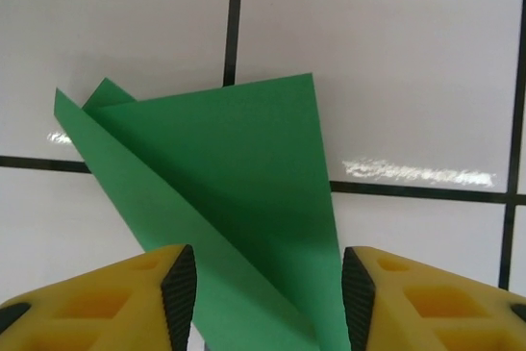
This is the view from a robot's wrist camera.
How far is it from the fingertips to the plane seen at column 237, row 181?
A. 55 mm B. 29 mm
B
